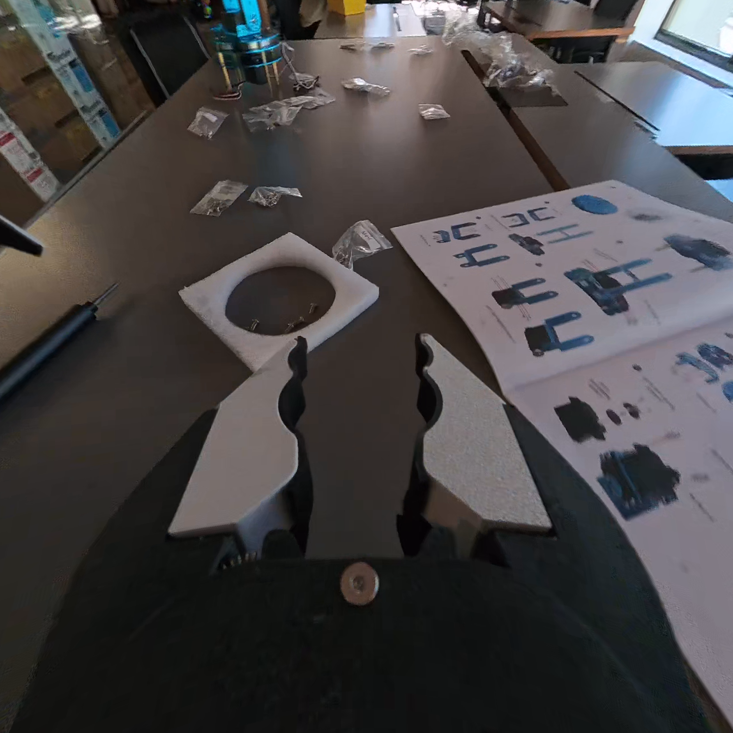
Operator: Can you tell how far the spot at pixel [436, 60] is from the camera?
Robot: 0.673 m.
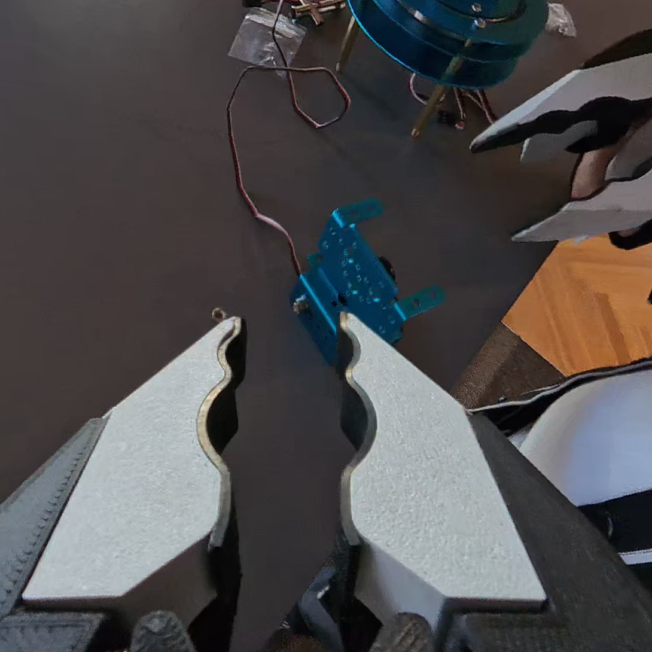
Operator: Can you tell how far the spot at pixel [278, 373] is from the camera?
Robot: 0.236 m.
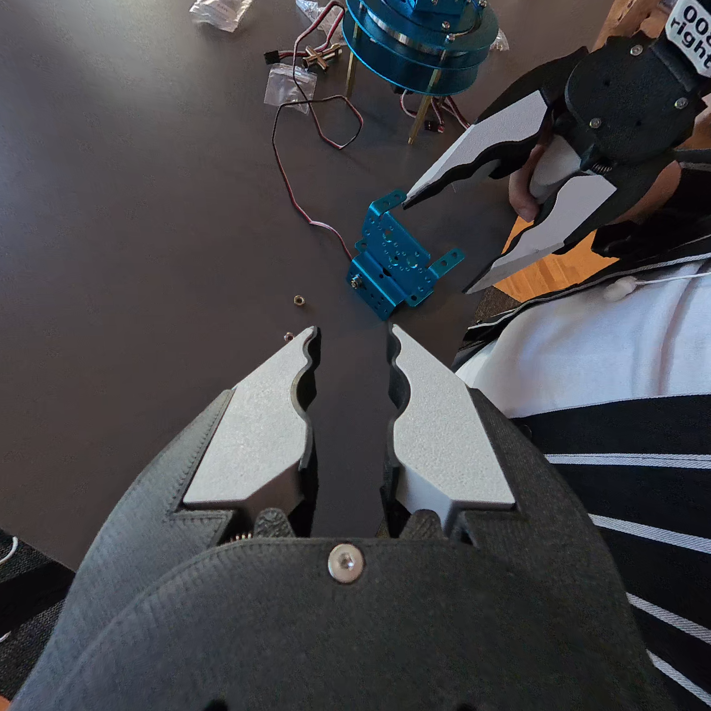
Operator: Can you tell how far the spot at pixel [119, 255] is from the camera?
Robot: 0.188 m.
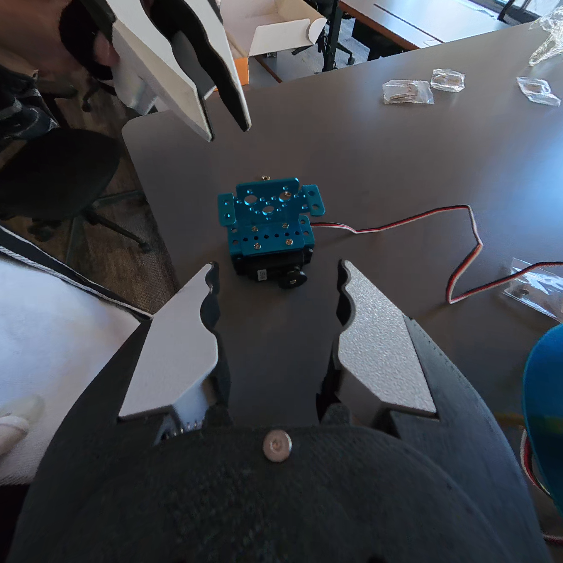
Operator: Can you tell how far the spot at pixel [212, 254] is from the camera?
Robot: 0.185 m.
